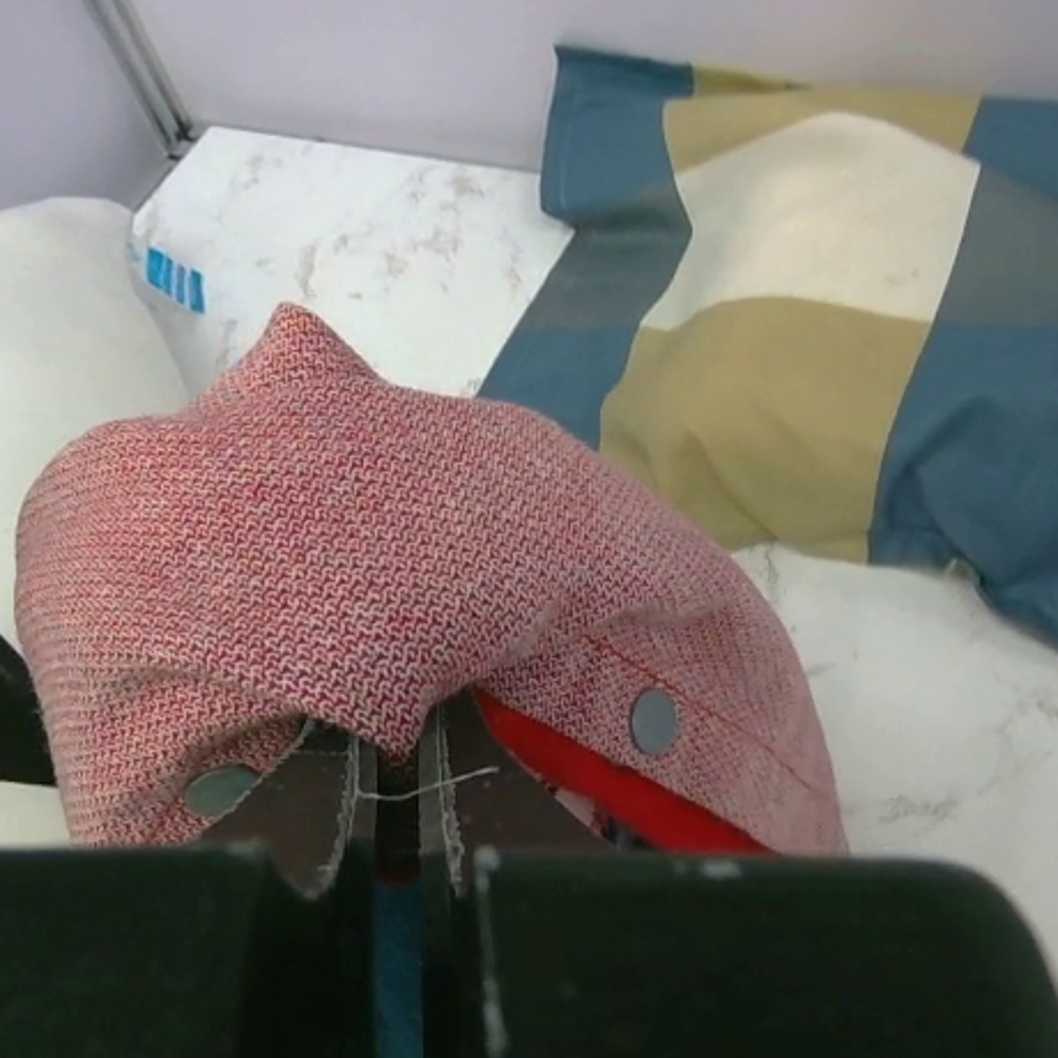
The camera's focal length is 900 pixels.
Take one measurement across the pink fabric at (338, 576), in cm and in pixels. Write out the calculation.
Actual size ≈ 12.6 cm
Opposite edges: (19, 572), (748, 582)
Apparent size = √((748 − 19)² + (582 − 572)²) = 729 px
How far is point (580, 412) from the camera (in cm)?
62.0
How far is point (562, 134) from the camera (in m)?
0.70
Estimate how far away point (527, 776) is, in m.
0.09
